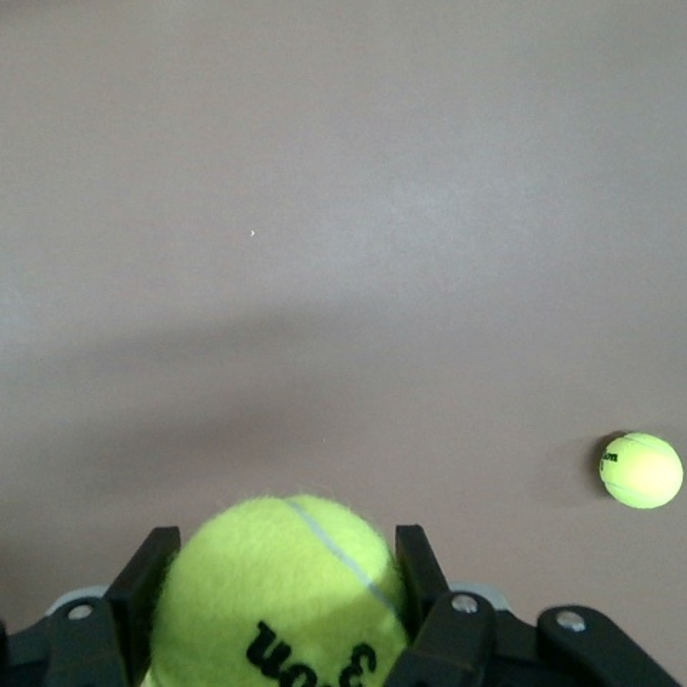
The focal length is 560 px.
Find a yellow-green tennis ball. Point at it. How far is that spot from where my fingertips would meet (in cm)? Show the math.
Where the fingertips would meet: at (287, 547), depth ~ 16.4 cm
Yellow-green tennis ball: at (640, 465), depth ~ 49.1 cm
Forward = object depth - fingertip depth = 49.1 - 16.4 = 32.7 cm
Right of the fingertips ~ 29.4 cm
Down from the fingertips ~ 4.8 cm
Straight-line distance = sqrt(forward**2 + right**2 + down**2) = sqrt(32.7**2 + 29.4**2 + 4.8**2) = 44.2 cm
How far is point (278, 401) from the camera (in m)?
0.536
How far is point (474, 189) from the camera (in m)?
0.512
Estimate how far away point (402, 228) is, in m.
0.516
